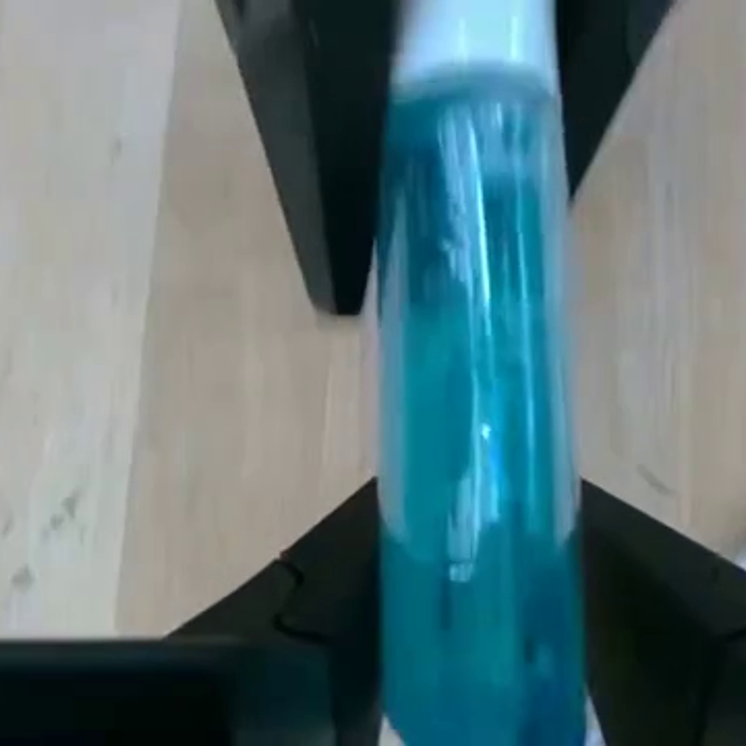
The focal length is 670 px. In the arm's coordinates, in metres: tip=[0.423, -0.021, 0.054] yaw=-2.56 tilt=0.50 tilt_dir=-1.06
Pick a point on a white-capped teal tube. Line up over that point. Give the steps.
White-capped teal tube: at (479, 479)
Spot straight below the gripper: (471, 496)
Gap right in the picture ~ -0.004 m
Gap up in the picture ~ 0.003 m
Picture right, in the arm's axes = (cos(yaw), sin(yaw)) = (cos(-2.56), sin(-2.56)) = (-0.836, -0.549)
Picture up, in the arm's axes = (-sin(yaw), cos(yaw)) = (0.549, -0.836)
Move = gap right * picture right + gap up * picture up = -0.004 * (-0.836, -0.549) + 0.003 * (0.549, -0.836) = (0.005, 0.000) m
Target = tip + move = (0.423, -0.021) + (0.005, 0.000) = (0.428, -0.021) m
Length of the move = sqrt(0.005**2 + 0.000**2) = 0.005 m
Lined up already (within 0.02 m)? 0.005 < 0.02, so yes
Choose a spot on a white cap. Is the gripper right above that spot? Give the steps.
White cap: at (461, 34)
Spot straight below the gripper: (471, 496)
Gap right in the picture ~ -0.006 m
Gap up in the picture ~ 0.049 m
Picture right, in the arm's axes = (cos(yaw), sin(yaw)) = (cos(-2.56), sin(-2.56)) = (-0.836, -0.549)
Picture up, in the arm's axes = (-sin(yaw), cos(yaw)) = (0.549, -0.836)
Move = gap right * picture right + gap up * picture up = -0.006 * (-0.836, -0.549) + 0.049 * (0.549, -0.836) = (0.032, -0.038) m
Target = tip + move = (0.423, -0.021) + (0.032, -0.038) = (0.455, -0.059) m
Length of the move = sqrt(0.032**2 + (-0.038)**2) = 0.050 m
Lined up (within 0.02 m)? 0.050 >= 0.02, so no
